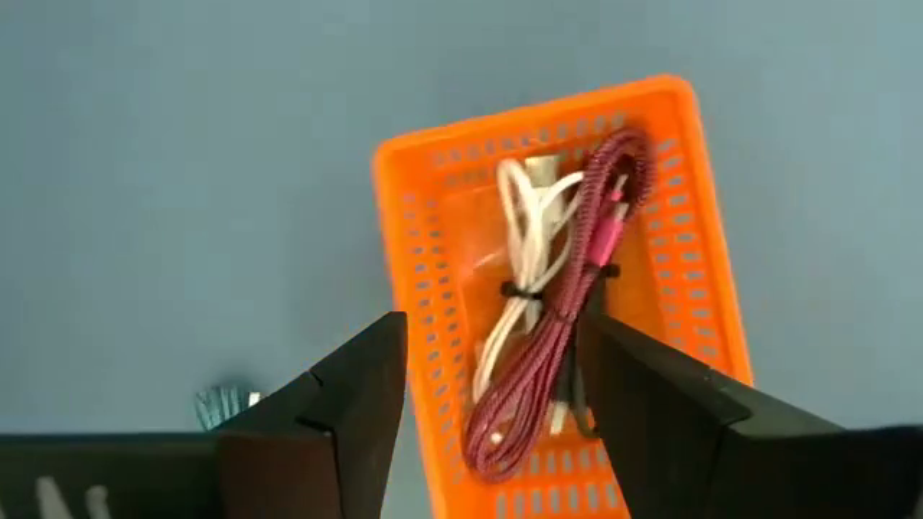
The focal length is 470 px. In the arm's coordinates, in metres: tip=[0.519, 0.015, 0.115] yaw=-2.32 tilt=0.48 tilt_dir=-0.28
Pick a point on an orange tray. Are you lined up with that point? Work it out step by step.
Orange tray: pixel (418, 216)
Going straight down, the gripper lands at: (535, 313)
Error right in the image ≈ -0.046 m
Error up in the image ≈ 0.041 m
Image right, in the arm's axes = (cos(yaw), sin(yaw)) = (cos(-2.32), sin(-2.32)) = (-0.681, -0.732)
Image up, in the arm's axes = (-sin(yaw), cos(yaw)) = (0.732, -0.681)
Move = error right × image right + error up × image up = -0.046 × (-0.681, -0.732) + 0.041 × (0.732, -0.681) = (0.061, 0.006) m
Target = tip + move = (0.519, 0.015) + (0.061, 0.006) = (0.580, 0.021) m
Length of the move = √(0.061² + 0.006²) = 0.061 m
Lined up (within 0.02 m)? 0.061 ≥ 0.02, so no
